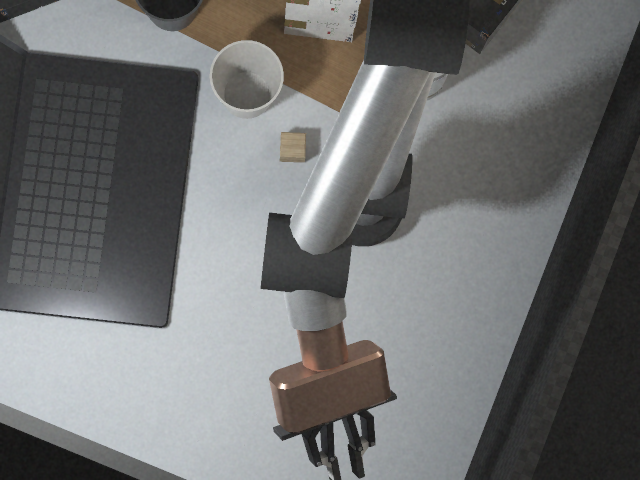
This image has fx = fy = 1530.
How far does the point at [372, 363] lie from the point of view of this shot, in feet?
From where the picture was taken, the point at [372, 363] is about 5.2 feet away.
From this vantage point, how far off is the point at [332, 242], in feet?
Along the camera's viewing axis, the point at [332, 242] is 4.9 feet out.
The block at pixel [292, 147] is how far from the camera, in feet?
The range from the camera to the block at pixel [292, 147] is 6.3 feet.
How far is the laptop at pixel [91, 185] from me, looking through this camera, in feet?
The picture puts the laptop at pixel [91, 185] at a depth of 6.3 feet.
